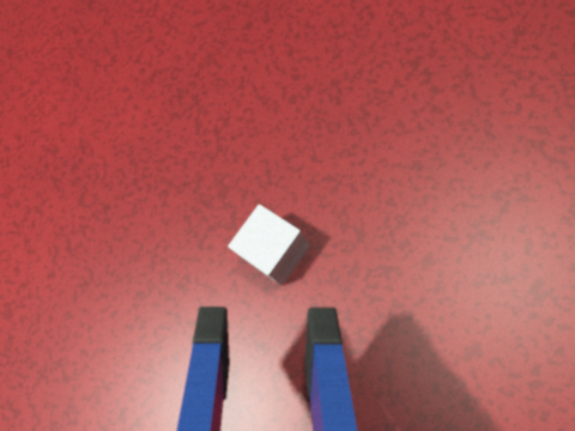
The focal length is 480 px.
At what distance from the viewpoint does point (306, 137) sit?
0.772 ft

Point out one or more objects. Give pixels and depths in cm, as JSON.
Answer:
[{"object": "cube", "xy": [270, 244], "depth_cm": 19.7}]

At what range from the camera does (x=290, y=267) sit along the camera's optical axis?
209 mm

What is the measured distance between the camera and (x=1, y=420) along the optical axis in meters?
0.223

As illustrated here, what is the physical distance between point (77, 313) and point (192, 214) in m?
0.074

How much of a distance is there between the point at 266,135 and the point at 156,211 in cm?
6.7

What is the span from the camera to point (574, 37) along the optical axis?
0.719ft

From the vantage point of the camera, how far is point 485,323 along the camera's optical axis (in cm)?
18.8

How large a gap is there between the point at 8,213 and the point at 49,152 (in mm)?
41

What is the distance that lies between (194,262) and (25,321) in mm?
94

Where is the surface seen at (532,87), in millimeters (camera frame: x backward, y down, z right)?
(-216, -56, 106)

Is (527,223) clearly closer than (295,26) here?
Yes

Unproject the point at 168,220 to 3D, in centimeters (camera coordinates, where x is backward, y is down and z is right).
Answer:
(-23.8, 0.3, -5.9)

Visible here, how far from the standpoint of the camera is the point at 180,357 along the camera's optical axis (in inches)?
8.37

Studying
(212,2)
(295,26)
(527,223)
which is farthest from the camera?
(212,2)

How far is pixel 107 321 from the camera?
22.7cm

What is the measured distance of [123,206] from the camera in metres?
0.248

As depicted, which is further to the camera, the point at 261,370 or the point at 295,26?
the point at 295,26
